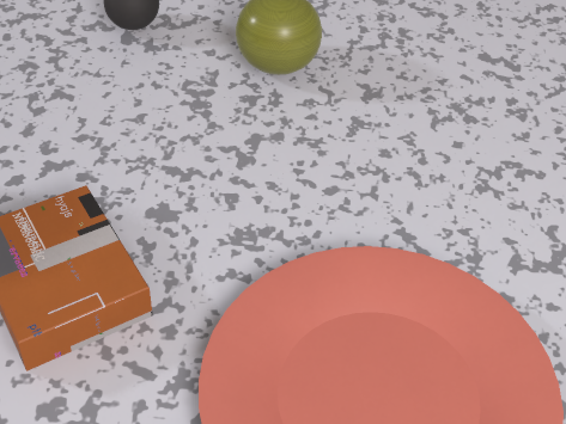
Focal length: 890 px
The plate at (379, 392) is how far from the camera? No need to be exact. 48 centimetres
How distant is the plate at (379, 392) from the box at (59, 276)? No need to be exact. 19 centimetres
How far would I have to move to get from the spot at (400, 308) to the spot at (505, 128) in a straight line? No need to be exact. 19 centimetres
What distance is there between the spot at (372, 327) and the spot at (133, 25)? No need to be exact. 32 centimetres
